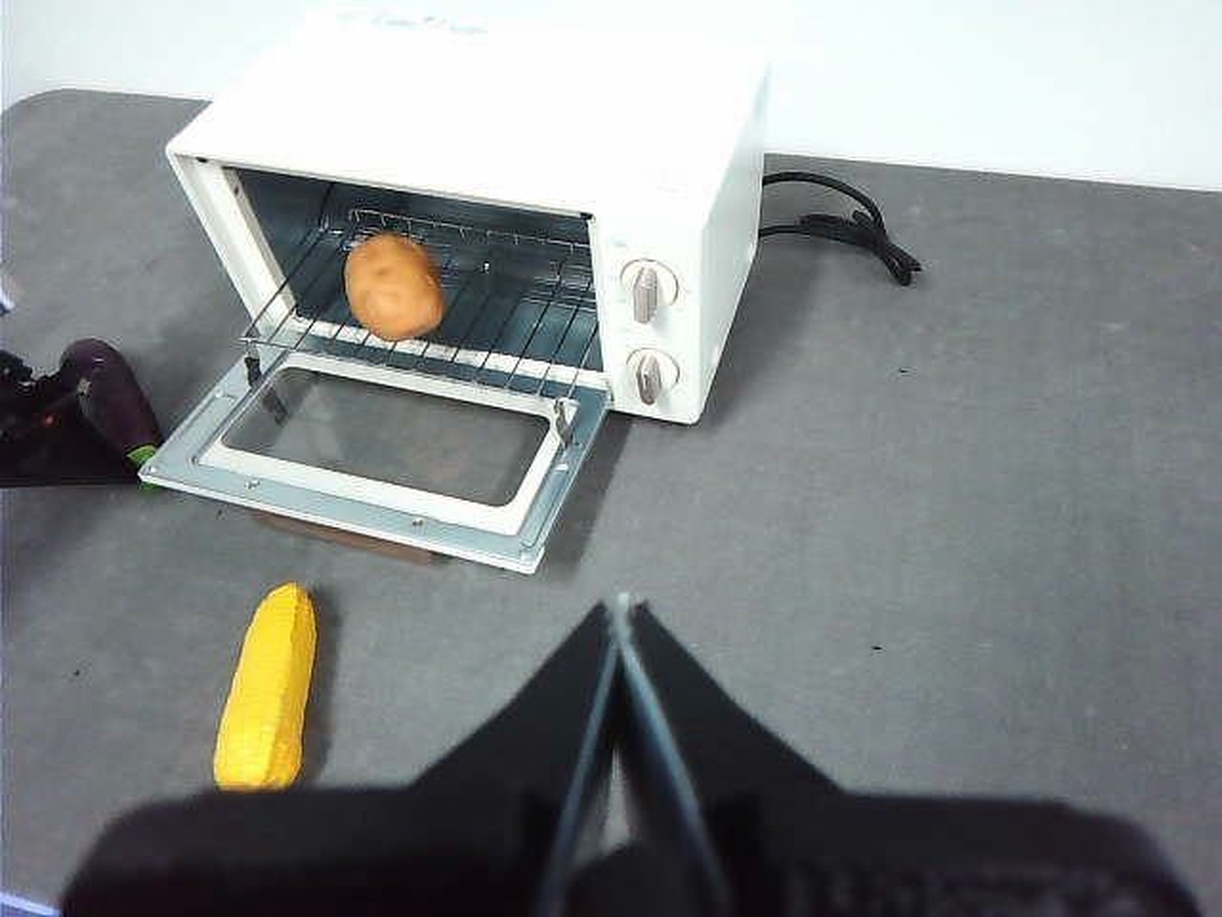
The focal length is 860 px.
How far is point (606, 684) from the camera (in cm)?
10.3
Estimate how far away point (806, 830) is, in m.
0.055
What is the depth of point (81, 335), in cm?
74.6
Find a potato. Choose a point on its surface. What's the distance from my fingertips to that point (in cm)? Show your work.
Where the fingertips would meet: pixel (625, 622), depth ≈ 13.4 cm
Potato: pixel (392, 285), depth ≈ 56.1 cm
Ahead = object depth − fingertip depth = 56.1 − 13.4 = 42.7 cm
Right of the fingertips ≈ -15.2 cm
Down from the fingertips ≈ -13.7 cm
Distance = √(ahead² + right² + down²) = √(42.7² + (-15.2)² + (-13.7)²) = 47.3 cm
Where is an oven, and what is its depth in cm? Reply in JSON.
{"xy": [569, 172], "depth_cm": 51.8}
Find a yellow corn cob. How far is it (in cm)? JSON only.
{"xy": [264, 707], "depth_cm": 48.9}
